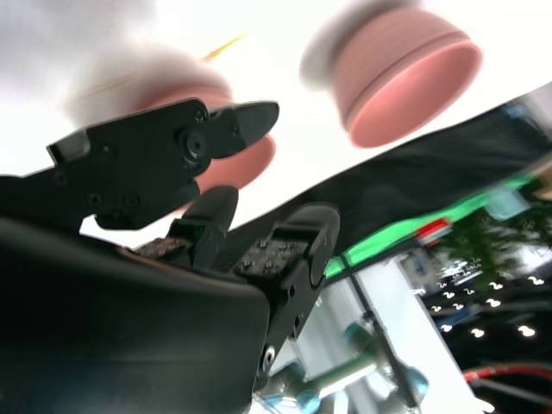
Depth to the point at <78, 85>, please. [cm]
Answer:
20.2 cm
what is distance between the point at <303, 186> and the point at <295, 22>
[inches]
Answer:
13.2 in
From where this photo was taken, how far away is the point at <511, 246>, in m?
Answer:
3.099 m
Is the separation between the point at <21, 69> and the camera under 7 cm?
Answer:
no
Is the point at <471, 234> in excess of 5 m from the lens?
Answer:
no
